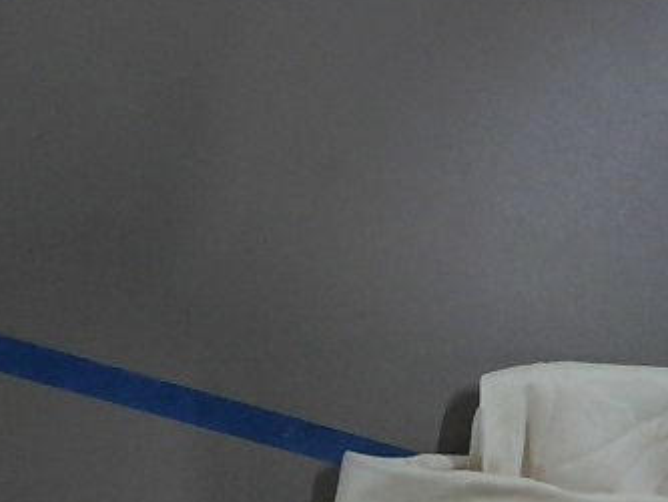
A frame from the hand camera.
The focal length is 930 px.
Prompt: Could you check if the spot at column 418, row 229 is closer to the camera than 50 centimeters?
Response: Yep.

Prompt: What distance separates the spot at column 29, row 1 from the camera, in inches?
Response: 12.3

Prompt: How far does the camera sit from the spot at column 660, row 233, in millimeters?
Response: 339

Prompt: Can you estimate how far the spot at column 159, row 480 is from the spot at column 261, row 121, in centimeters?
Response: 11.9

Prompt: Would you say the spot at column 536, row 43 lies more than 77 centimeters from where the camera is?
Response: Nope.

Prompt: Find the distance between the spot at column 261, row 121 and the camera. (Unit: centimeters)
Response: 31.9

